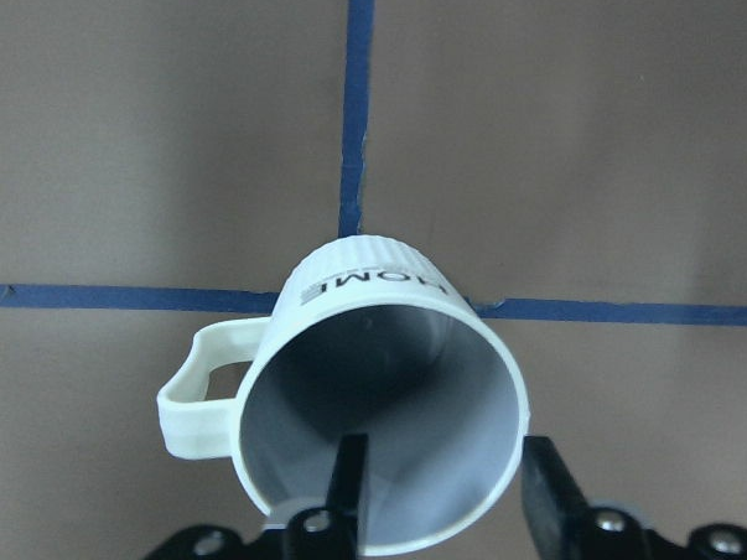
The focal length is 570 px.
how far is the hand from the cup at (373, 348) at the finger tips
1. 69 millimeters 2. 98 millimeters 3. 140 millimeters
2
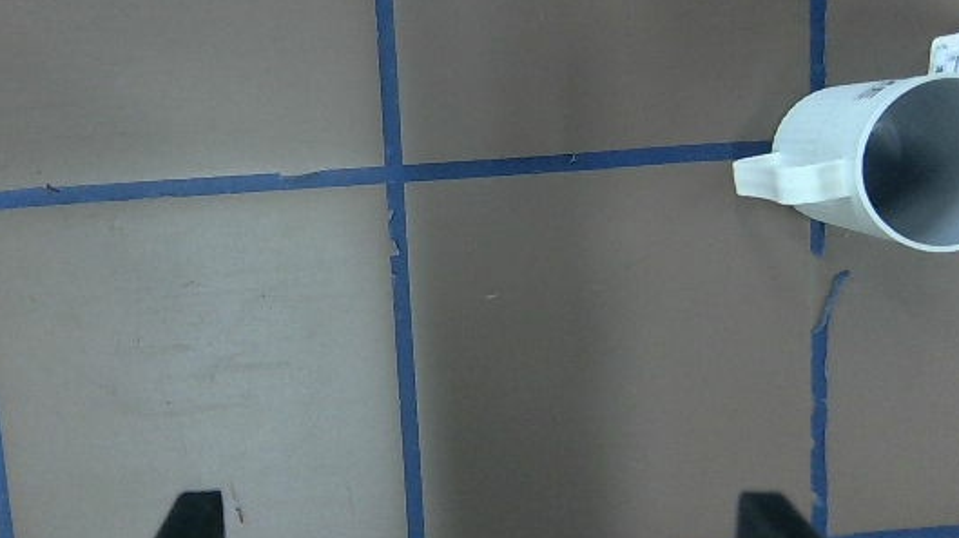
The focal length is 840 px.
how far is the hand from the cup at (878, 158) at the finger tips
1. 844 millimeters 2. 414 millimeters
2
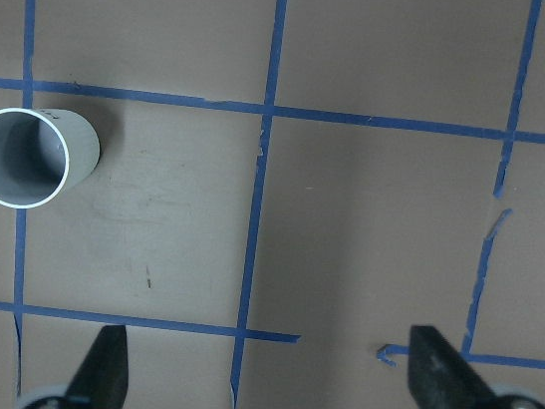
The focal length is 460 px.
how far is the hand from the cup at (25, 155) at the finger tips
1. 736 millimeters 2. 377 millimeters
2
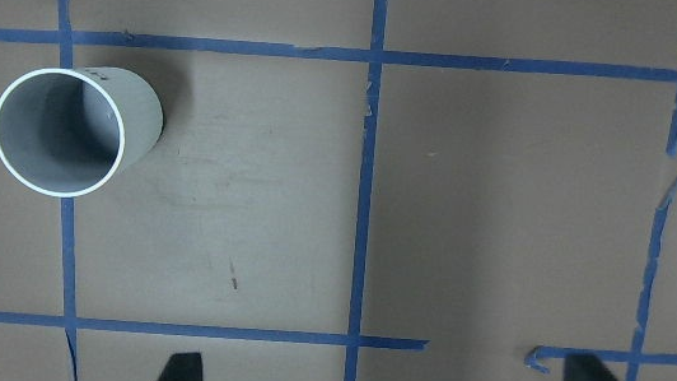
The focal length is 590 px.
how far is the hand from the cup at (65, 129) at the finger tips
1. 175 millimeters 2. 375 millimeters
2
